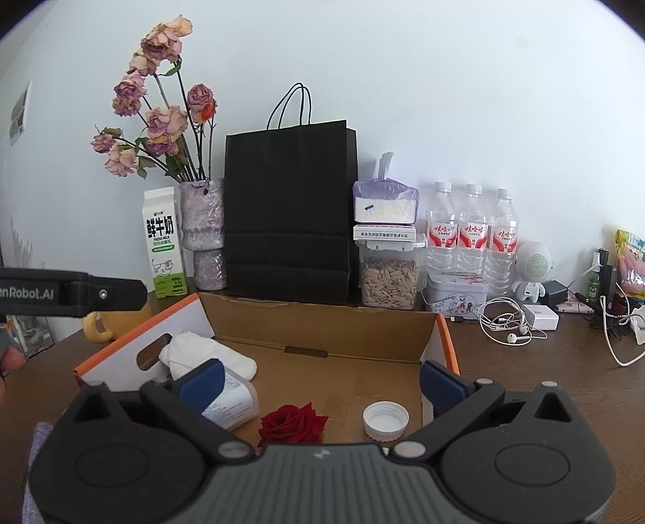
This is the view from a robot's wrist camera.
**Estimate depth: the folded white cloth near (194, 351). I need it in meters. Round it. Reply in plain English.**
The folded white cloth near (194, 351) sits 0.33 meters from the camera.

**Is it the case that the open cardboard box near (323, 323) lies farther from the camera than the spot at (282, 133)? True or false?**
False

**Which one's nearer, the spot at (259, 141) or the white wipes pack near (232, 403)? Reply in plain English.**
In the depth comparison of the spot at (259, 141) and the white wipes pack near (232, 403), the closer one is the white wipes pack near (232, 403).

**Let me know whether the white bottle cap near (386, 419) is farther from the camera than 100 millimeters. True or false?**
True

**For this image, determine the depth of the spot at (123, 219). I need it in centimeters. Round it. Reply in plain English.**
The spot at (123, 219) lies at roughly 78 centimeters from the camera.

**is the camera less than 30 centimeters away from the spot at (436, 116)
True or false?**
False

